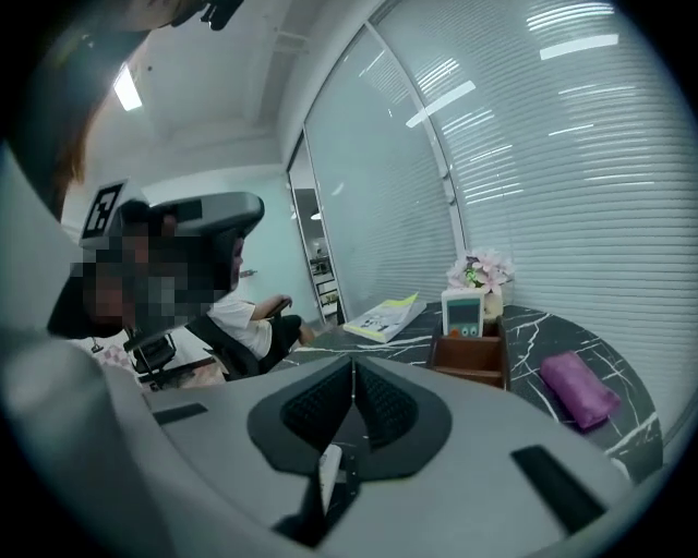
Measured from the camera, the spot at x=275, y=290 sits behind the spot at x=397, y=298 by 113.3 cm.
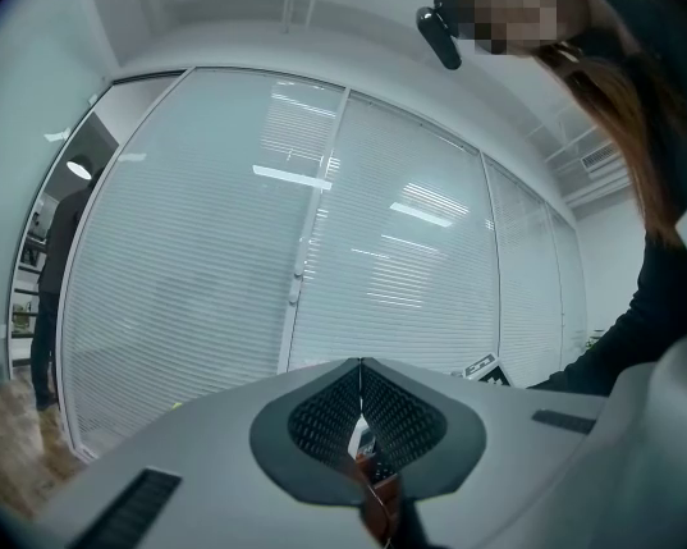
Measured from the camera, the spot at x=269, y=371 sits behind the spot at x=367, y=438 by 35.4 cm.
